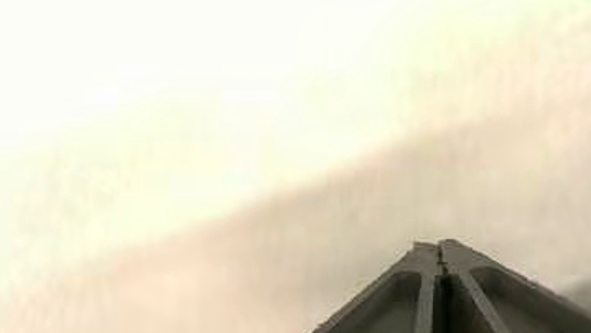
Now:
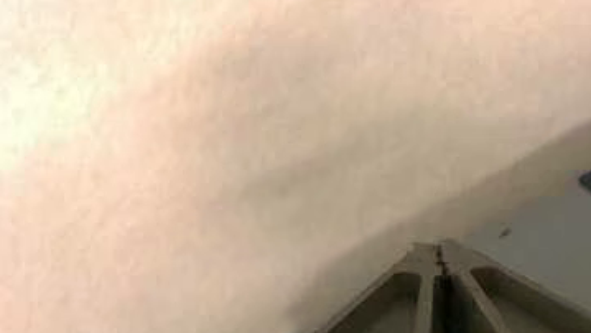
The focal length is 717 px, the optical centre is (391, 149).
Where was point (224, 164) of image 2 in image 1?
[447, 221]
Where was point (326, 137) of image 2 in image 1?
[522, 215]
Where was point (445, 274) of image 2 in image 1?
on the gripper
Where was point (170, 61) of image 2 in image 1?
[425, 142]
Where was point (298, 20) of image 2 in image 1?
[518, 130]
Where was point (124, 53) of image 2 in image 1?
[396, 131]
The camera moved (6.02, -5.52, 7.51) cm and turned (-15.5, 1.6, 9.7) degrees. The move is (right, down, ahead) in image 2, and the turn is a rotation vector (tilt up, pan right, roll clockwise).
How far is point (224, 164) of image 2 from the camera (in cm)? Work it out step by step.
Match in image 1: (447, 221)
Lens distortion: small
Corrected for the turn = (447, 221) rotated by (15.5, -1.6, -9.7) degrees = (422, 18)
Disparity in x = 422 - 224 = 198 px
Pixels from centre = 422 - 391 = 31 px
Depth = (focal length * move right - pixels from centre * move ahead) / disparity = (717 * 6.02 - 31 * 7.51) / 198 = (4316.34 - 232.81) / 198 = 4083.53 / 198 = 20.6 cm
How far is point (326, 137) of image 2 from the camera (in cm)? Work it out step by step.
Match in image 1: (522, 215)
Lens distortion: small
Corrected for the turn = (522, 215) rotated by (15.5, -1.6, -9.7) degrees = (496, -1)
Disparity in x = 496 - 326 = 170 px
Pixels from centre = 496 - 391 = 105 px
Depth = (focal length * move right - pixels from centre * move ahead) / disparity = (717 * 6.02 - 105 * 7.51) / 170 = (4316.34 - 788.55) / 170 = 3527.79 / 170 = 20.8 cm
